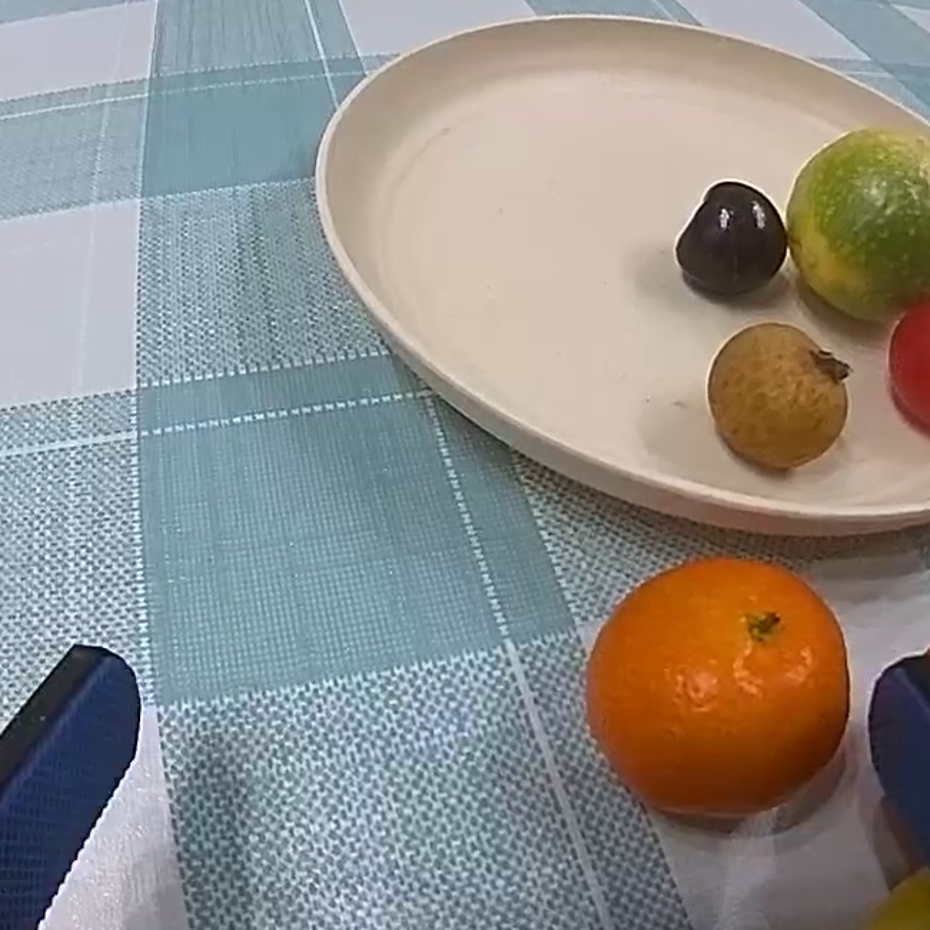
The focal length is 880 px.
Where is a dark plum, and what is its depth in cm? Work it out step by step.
Location: (737, 242)
Edge pixels: (703, 292), (765, 196)
Size in the image = √((765 - 703)² + (292 - 196)²) = 114 px
Actual size ≈ 2.8 cm
Depth = focal length × actual size / size in the image = 880 × 2.8 / 114 = 21.6 cm
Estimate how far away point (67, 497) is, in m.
0.157
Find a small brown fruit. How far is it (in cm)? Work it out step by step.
Location: (777, 391)
Edge pixels: (718, 354), (834, 441)
Size in the image = √((834 - 718)² + (441 - 354)²) = 145 px
Actual size ≈ 2.9 cm
Depth = focal length × actual size / size in the image = 880 × 2.9 / 145 = 17.6 cm
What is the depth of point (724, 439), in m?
0.181
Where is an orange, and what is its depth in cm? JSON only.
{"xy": [713, 688], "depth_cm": 11.4}
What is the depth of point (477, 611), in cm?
15.2
